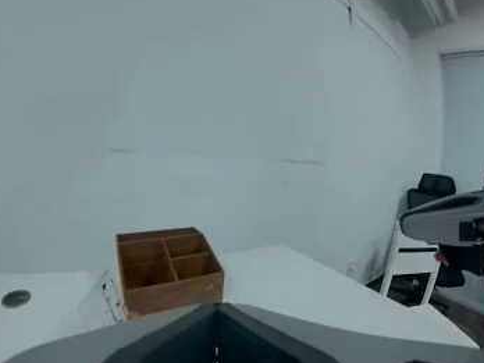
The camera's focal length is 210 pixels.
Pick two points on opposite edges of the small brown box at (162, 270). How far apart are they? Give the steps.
Physical size ≈ 21.0 cm
Edge pixels: (121, 276), (218, 262)
Apparent size = √((218 − 121)² + (276 − 262)²) = 98 px
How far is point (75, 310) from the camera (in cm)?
34.6
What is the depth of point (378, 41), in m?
1.168
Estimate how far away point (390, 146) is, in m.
1.399
